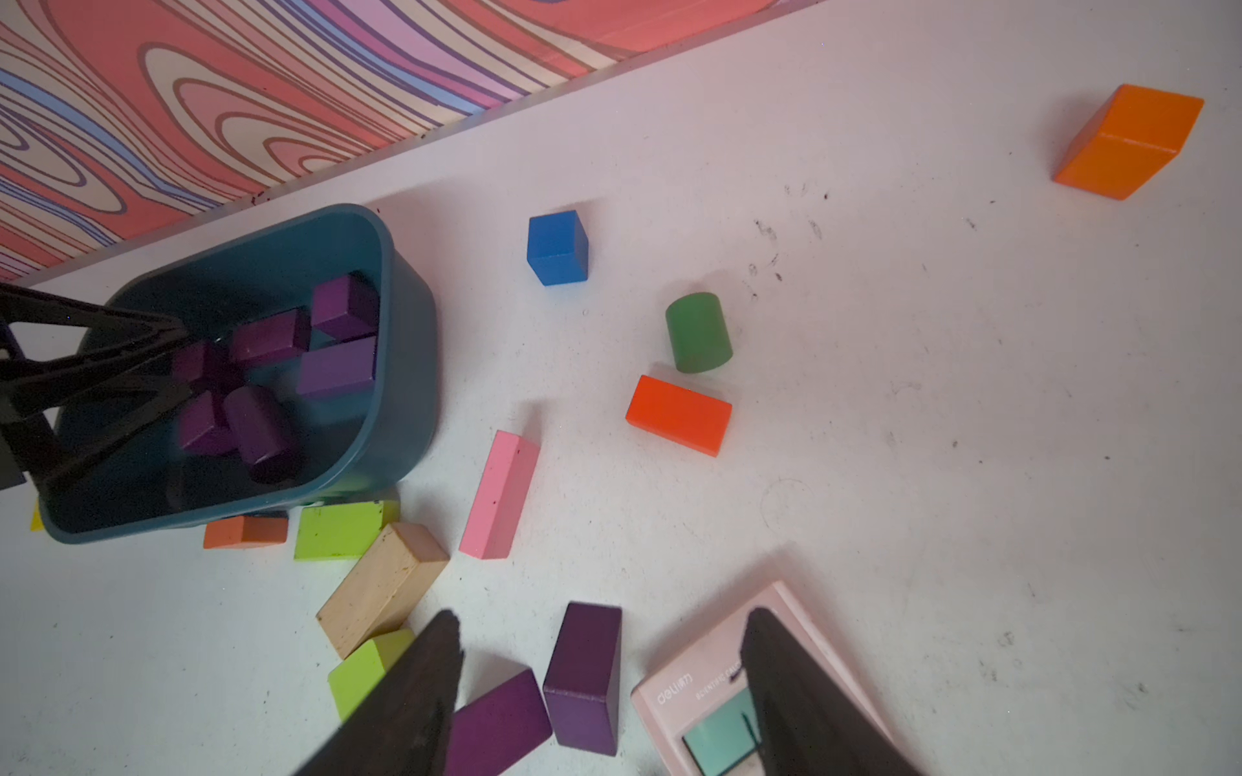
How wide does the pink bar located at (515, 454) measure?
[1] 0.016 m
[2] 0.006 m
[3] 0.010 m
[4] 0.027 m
4
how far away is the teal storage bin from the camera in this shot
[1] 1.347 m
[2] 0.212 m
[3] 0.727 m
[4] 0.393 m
2
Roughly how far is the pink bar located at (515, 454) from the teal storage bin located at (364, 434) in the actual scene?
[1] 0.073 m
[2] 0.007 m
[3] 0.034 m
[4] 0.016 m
1
